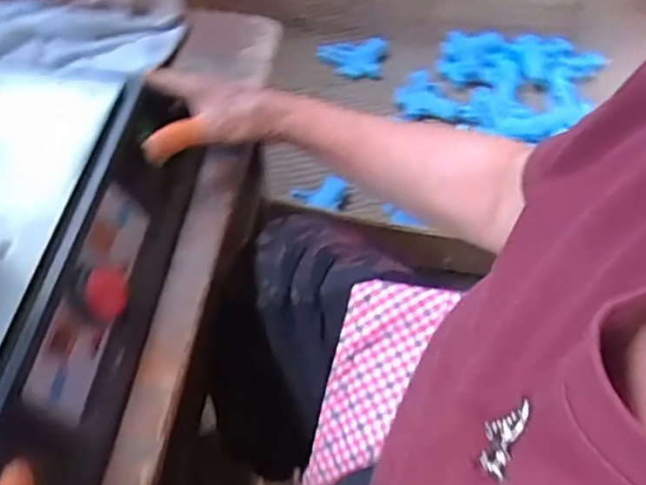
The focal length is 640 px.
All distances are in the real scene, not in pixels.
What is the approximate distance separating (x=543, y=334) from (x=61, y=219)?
318 mm

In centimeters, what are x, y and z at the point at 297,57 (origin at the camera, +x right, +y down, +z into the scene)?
(-5.5, -39.9, 136.3)

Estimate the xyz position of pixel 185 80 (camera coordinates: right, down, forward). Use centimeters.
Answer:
(-11.7, -13.7, 53.4)

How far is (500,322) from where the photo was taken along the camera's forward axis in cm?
29.5

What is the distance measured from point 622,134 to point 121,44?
0.511 metres

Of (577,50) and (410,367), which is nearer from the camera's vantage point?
(410,367)

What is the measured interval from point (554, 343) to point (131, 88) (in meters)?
0.388

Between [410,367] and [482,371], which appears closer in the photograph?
[482,371]

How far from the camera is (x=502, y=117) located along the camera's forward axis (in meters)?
1.302

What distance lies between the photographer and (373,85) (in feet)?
4.482

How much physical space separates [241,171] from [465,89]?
93.8 cm

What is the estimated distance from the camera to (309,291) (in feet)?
1.772

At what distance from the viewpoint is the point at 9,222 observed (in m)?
0.432

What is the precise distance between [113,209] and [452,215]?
261mm

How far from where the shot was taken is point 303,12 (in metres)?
1.369

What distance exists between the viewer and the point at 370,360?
1.700ft

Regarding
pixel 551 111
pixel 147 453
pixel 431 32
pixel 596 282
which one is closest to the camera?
pixel 596 282

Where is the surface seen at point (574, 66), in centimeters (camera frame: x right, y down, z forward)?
(54.3, -37.9, 138.0)

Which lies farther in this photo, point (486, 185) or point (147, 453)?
point (486, 185)

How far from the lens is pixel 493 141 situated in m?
0.501

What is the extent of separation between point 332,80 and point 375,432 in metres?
0.994

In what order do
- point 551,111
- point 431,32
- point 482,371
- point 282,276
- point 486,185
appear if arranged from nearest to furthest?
point 482,371
point 486,185
point 282,276
point 551,111
point 431,32

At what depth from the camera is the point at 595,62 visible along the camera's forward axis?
1.378 metres
